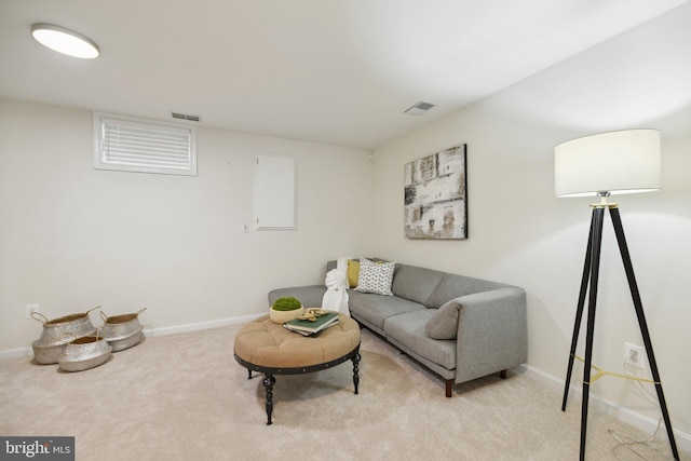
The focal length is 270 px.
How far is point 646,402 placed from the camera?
5.16 feet

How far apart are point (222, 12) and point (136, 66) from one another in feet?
3.22

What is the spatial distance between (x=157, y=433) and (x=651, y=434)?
2817mm

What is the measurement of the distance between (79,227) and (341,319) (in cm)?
278

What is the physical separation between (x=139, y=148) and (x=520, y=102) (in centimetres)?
371

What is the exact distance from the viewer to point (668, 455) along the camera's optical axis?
1406 mm

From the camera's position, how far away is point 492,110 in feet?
7.88

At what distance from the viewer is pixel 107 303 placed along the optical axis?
280 cm

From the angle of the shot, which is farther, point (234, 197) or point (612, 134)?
point (234, 197)

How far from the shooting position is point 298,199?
3695 mm

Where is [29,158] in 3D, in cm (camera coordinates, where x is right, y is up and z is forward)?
(-296, 68, 253)

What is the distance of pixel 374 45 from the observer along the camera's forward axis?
5.80ft

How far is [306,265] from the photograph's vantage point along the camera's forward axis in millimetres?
3744

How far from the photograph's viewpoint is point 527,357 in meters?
2.18

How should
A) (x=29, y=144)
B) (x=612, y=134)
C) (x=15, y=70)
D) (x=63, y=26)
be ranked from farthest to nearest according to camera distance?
(x=29, y=144) → (x=15, y=70) → (x=63, y=26) → (x=612, y=134)

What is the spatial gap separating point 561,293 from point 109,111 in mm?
4370

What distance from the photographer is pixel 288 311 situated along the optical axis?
6.81 feet

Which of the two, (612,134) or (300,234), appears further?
(300,234)

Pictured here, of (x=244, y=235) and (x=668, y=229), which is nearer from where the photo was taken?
(x=668, y=229)

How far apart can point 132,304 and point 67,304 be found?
514 mm

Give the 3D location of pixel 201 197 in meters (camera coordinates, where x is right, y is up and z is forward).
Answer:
(-1.70, 0.39, 3.18)

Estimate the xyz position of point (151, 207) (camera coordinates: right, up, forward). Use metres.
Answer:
(-2.13, 0.25, 2.96)

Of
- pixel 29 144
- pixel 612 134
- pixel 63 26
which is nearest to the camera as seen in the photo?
pixel 612 134
